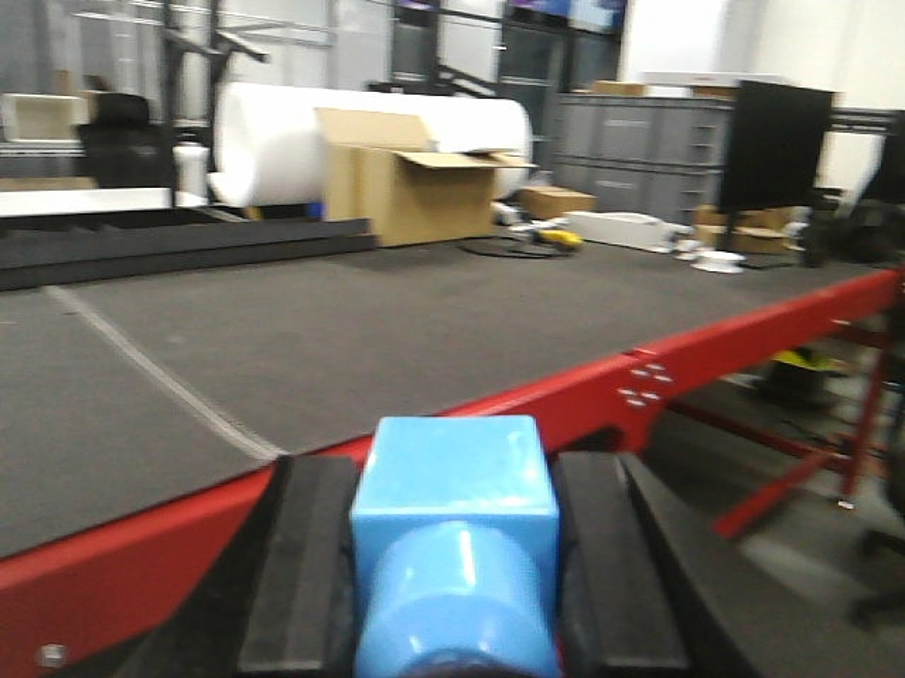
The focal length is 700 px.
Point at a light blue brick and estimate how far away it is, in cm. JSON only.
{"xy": [453, 512], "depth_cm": 10.0}
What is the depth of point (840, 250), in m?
1.95
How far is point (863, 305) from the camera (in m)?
1.73
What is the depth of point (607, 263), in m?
1.76
